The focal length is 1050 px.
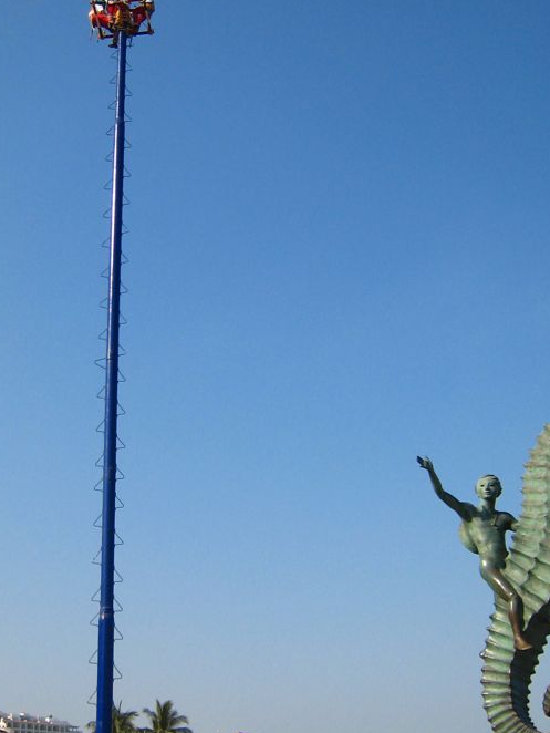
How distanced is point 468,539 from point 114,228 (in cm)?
690

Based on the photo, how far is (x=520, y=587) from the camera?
10482 millimetres

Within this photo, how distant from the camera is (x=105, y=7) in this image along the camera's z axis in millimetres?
15405

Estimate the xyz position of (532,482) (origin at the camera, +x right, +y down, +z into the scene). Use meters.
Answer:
(2.59, 1.16, 10.69)

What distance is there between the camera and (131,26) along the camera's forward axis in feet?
50.9

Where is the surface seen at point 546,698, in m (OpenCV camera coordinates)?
(2.59, 3.16, 10.21)

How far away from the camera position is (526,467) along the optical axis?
10.9 m

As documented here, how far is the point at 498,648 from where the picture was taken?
1062cm

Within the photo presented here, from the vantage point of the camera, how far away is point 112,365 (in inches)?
550

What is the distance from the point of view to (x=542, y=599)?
1026 cm

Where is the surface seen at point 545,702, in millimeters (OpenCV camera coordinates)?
(2582, 3211, 10234)

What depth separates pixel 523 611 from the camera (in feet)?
34.3

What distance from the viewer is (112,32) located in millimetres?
15612
